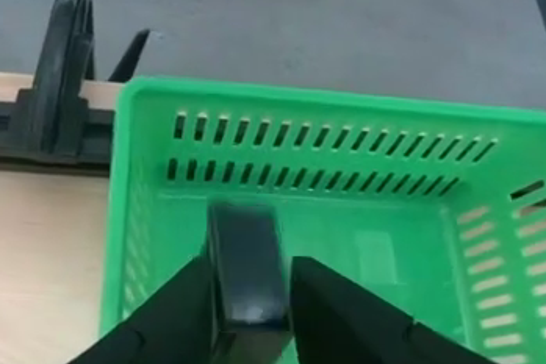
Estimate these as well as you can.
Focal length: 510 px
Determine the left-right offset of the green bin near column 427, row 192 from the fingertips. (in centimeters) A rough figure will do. 8 cm right
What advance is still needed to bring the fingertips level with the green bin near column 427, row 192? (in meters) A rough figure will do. roughly 0.10 m
